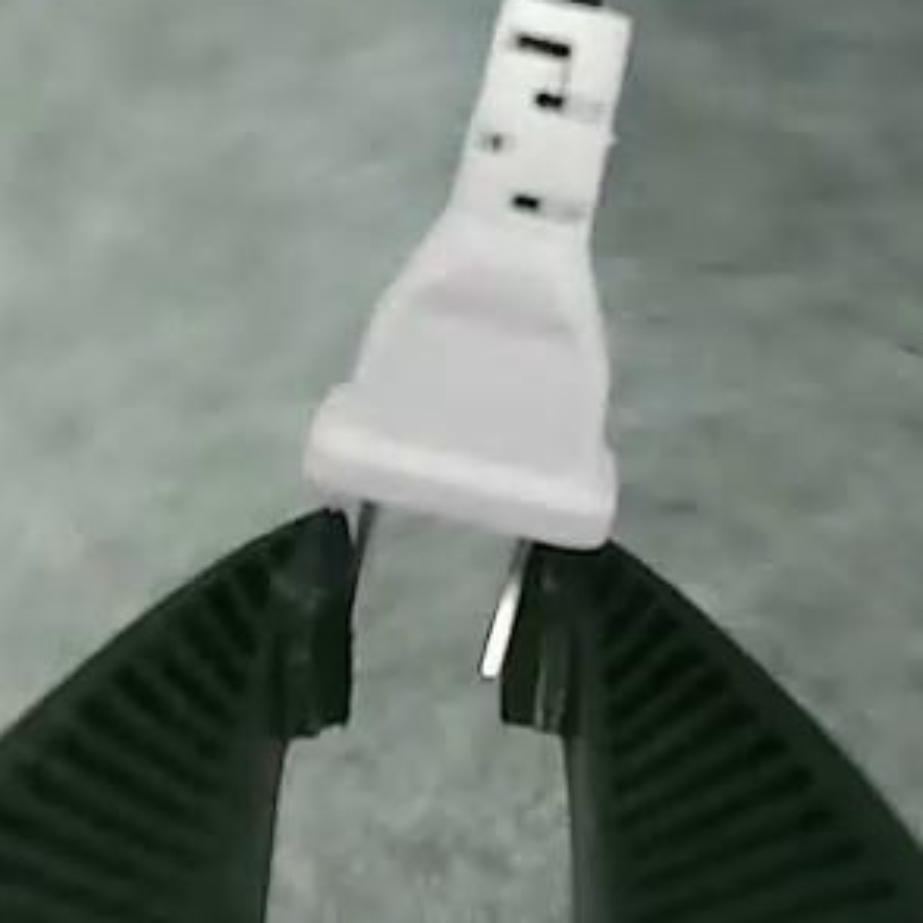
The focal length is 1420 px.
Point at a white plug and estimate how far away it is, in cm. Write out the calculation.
Pixel: (472, 409)
Endpoints: (452, 520), (560, 1)
Size in pixels = sqrt((560 - 452)^2 + (520 - 1)^2) = 530 px
Physical size: about 4.4 cm
Depth = focal length * physical size / size in pixels = 1420 * 4.4 / 530 = 11.8 cm
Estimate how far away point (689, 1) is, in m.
0.146
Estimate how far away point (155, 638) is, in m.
0.110
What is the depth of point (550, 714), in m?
0.120
